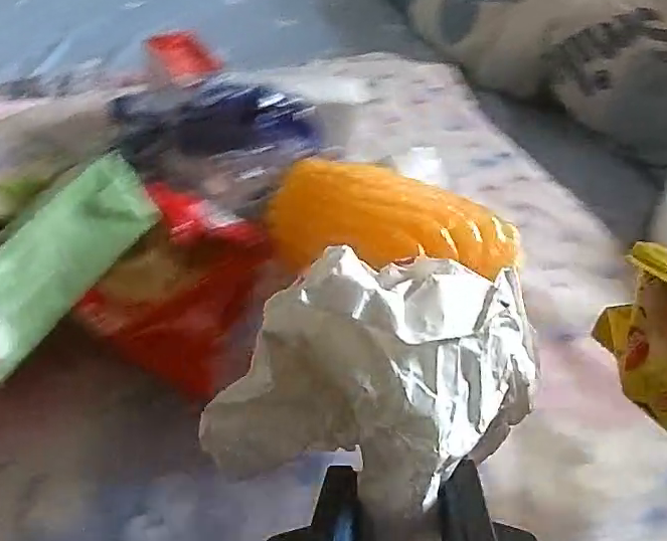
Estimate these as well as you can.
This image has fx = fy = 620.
what is distance of the green carton seen at (42, 278) to the camera
[mm] Roughly is fine.
190mm

what is distance of the crumpled white ball seen at (384, 368) to the camera
[mm] Roughly is fine.
100mm

what is distance of pixel (502, 194) to the camera
[mm] Roughly is fine.
322mm

what is distance of pixel (60, 239) to the camera
[mm] Roughly is fine.
195mm

what is distance of pixel (12, 512) to the camera
[mm] Roughly is fine.
166mm

what is distance of pixel (310, 217) to the camera
[mm] Roughly is fine.
203mm

How far is the green carton seen at (42, 278) from the crumpled white ball seen at (384, 368) in mm? Roughly is fine.
138mm

